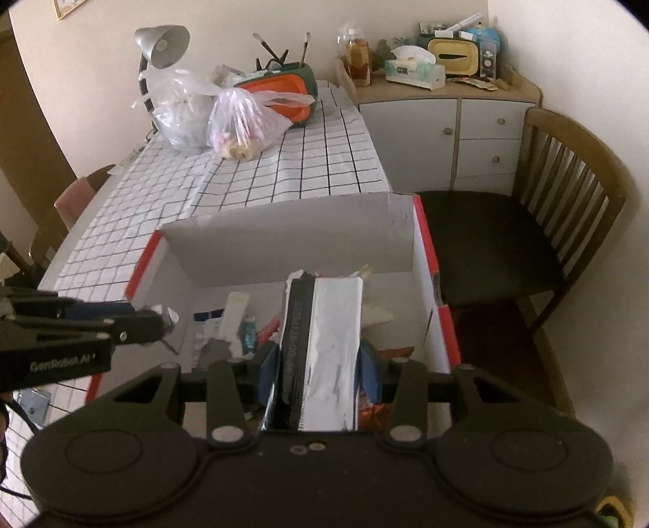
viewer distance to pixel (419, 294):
276 mm
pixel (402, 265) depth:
323 mm
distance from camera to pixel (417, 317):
293 mm
